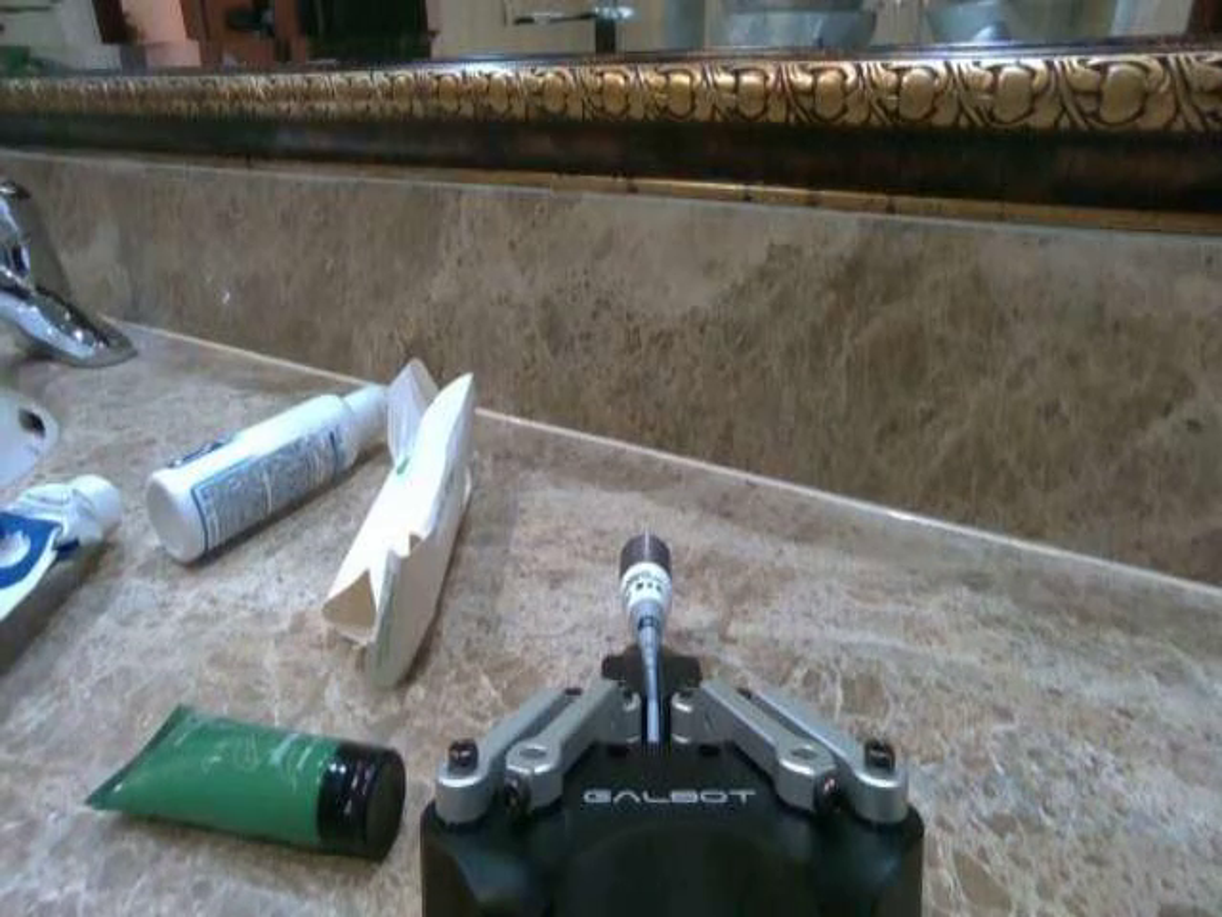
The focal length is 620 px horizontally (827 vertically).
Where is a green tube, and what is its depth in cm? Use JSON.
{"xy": [325, 793], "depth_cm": 19.2}
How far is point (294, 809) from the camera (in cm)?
19.3
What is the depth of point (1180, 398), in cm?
28.3
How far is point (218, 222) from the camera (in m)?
0.542
